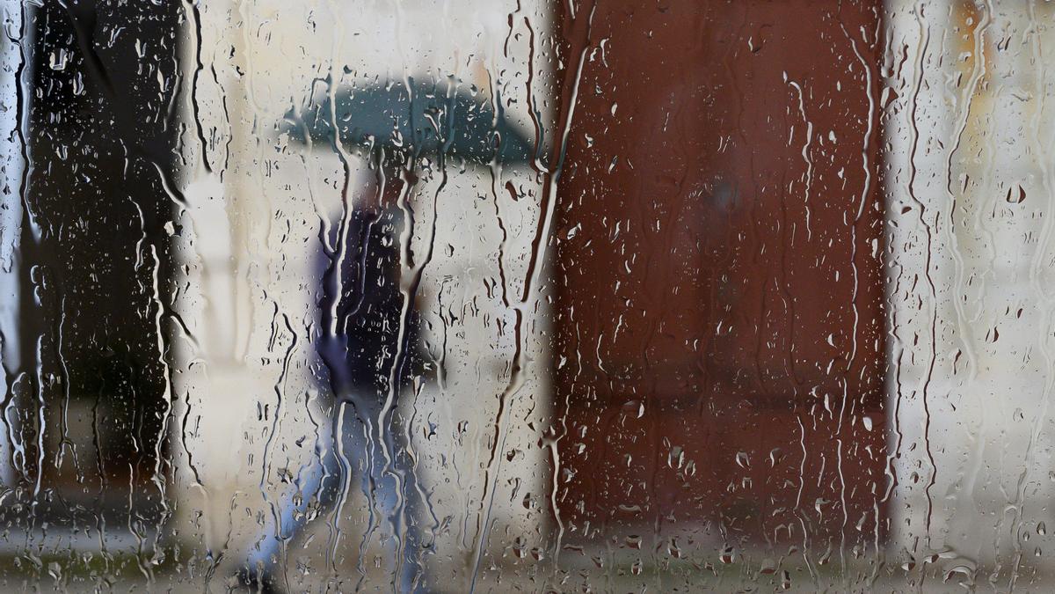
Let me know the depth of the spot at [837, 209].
That's 3.39 m.
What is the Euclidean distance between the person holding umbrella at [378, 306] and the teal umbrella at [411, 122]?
Around 0.72 m.
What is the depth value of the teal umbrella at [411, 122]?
Depth: 3.36 m.
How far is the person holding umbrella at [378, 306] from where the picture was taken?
It's about 3.36 m away.
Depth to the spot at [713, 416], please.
The spot at [713, 416] sits about 3.37 m away.
